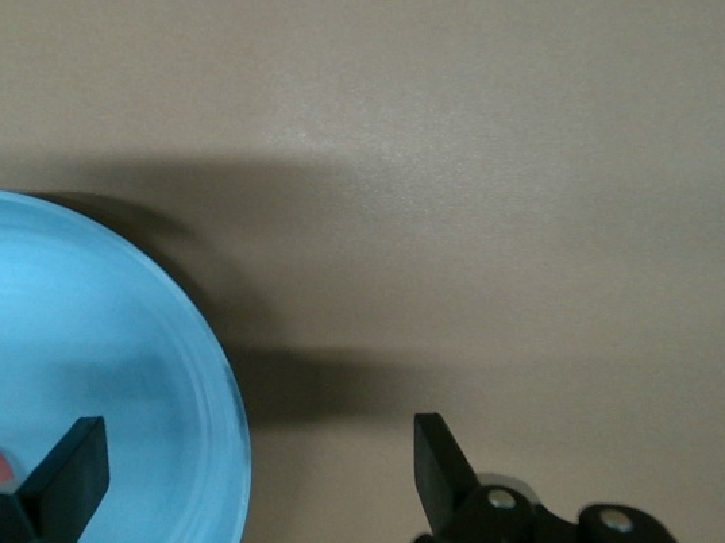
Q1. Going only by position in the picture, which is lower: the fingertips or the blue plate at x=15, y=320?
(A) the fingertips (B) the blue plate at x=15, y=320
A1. A

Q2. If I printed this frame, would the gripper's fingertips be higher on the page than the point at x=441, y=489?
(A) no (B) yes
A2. B

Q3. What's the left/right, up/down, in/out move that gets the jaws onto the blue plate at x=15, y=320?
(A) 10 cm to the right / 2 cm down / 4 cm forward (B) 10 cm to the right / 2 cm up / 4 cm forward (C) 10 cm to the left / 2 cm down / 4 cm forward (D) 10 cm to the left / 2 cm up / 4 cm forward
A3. D

